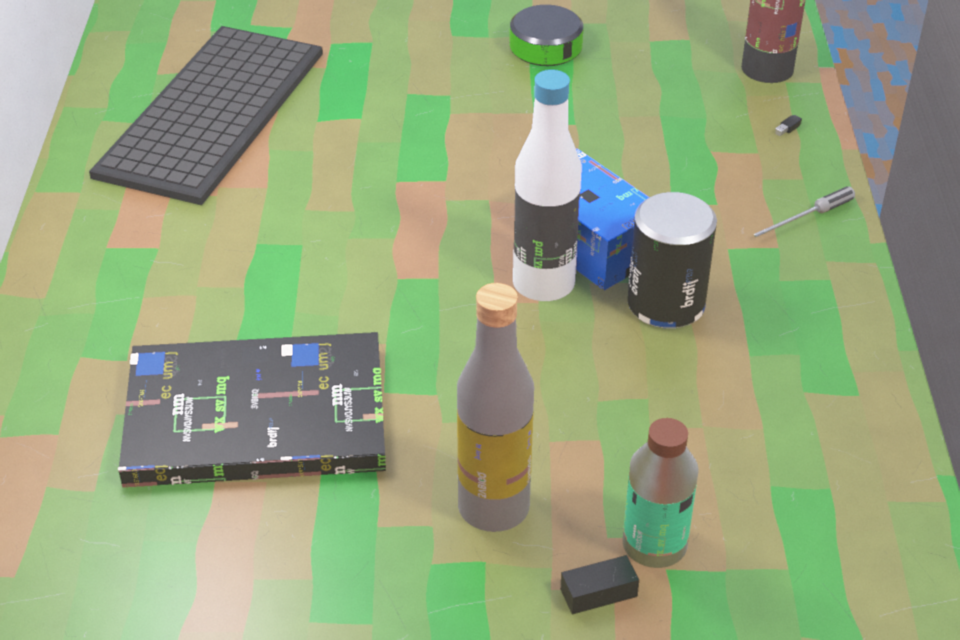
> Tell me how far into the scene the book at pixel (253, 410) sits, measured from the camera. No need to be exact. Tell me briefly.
Somewhere near 1.3 metres.
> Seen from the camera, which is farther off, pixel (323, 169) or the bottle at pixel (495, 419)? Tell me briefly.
Pixel (323, 169) is deeper.
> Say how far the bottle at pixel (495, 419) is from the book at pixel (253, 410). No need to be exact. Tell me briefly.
It comes to 0.3 metres.
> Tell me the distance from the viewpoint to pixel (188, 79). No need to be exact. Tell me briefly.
It's roughly 1.7 metres from the lens.
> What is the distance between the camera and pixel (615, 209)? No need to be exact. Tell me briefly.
Approximately 1.5 metres.
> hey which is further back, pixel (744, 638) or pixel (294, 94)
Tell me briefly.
Pixel (294, 94), it's more distant.
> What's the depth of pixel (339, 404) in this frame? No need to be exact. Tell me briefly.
Approximately 1.4 metres.
